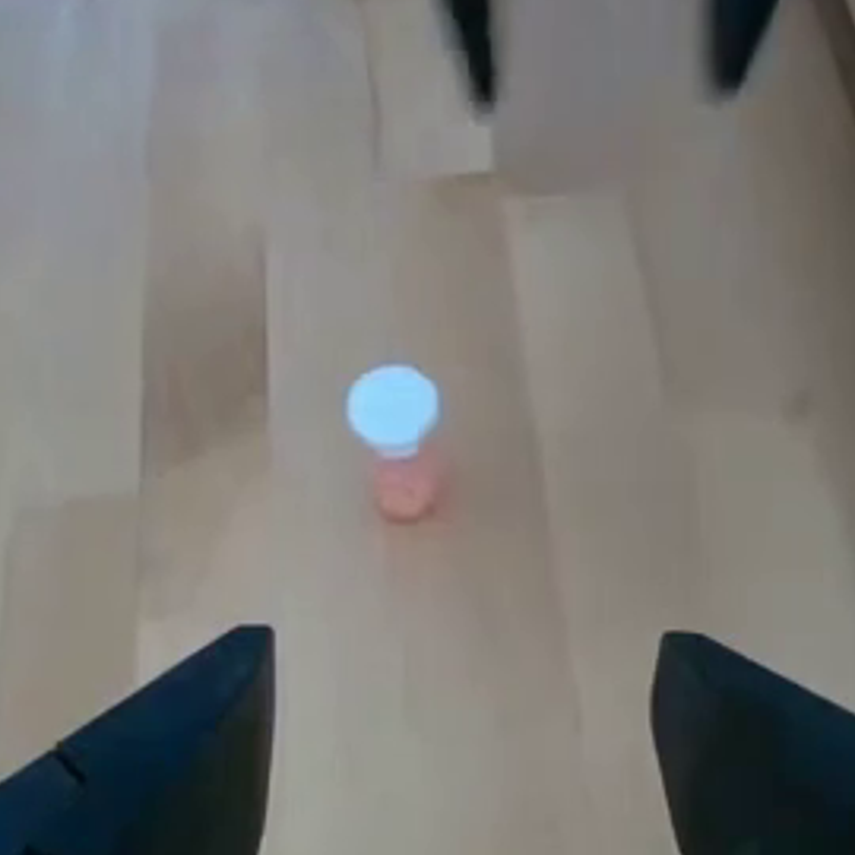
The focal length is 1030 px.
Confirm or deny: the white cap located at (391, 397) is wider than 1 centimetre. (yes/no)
yes
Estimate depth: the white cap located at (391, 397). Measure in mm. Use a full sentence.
The z-distance from the camera to the white cap located at (391, 397) is 296 millimetres.
